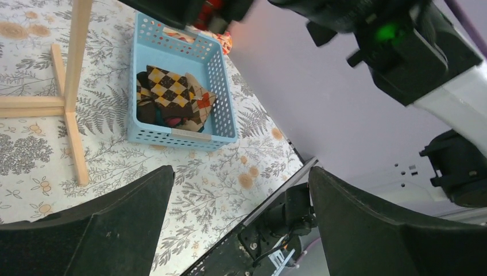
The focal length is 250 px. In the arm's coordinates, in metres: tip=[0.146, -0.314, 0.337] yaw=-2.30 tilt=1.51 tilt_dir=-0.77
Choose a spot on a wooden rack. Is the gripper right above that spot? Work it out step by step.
Wooden rack: pixel (71, 86)
Spot straight below the gripper: (120, 257)
Error right in the picture ≈ -0.144 m
Error up in the picture ≈ 0.200 m
Picture right, in the arm's axes = (cos(yaw), sin(yaw)) = (cos(-2.30), sin(-2.30)) = (-0.666, -0.746)
Picture up, in the arm's axes = (-sin(yaw), cos(yaw)) = (0.746, -0.666)
Move = error right × picture right + error up × picture up = -0.144 × (-0.666, -0.746) + 0.200 × (0.746, -0.666) = (0.245, -0.026) m
Goal = tip + move = (0.146, -0.314) + (0.245, -0.026) = (0.391, -0.340) m
Length of the move = √(0.245² + (-0.026)²) = 0.246 m
Lined up (within 0.02 m)? 0.246 ≥ 0.02, so no
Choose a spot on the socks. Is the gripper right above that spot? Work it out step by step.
Socks: pixel (173, 95)
Spot straight below the gripper: (120, 257)
Error right in the picture ≈ 0.007 m
Error up in the picture ≈ 0.297 m
Picture right, in the arm's axes = (cos(yaw), sin(yaw)) = (cos(-2.30), sin(-2.30)) = (-0.666, -0.746)
Picture up, in the arm's axes = (-sin(yaw), cos(yaw)) = (0.746, -0.666)
Move = error right × picture right + error up × picture up = 0.007 × (-0.666, -0.746) + 0.297 × (0.746, -0.666) = (0.217, -0.203) m
Goal = tip + move = (0.146, -0.314) + (0.217, -0.203) = (0.363, -0.517) m
Length of the move = √(0.217² + (-0.203)²) = 0.297 m
Lined up (within 0.02 m)? 0.297 ≥ 0.02, so no
